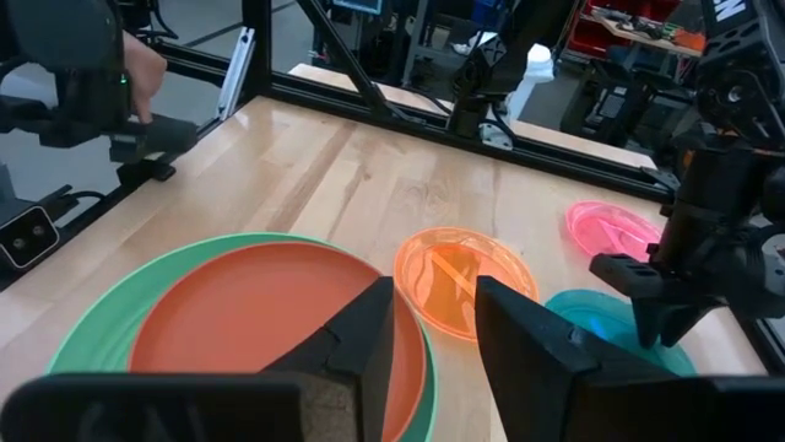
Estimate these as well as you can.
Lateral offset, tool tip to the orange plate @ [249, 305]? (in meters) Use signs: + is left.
0.126
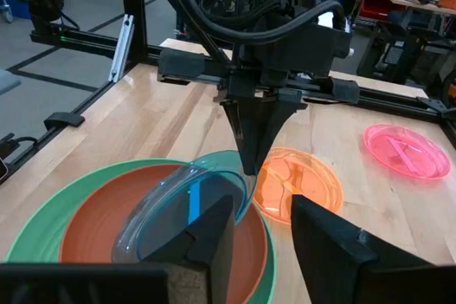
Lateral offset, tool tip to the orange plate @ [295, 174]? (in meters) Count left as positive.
-0.087
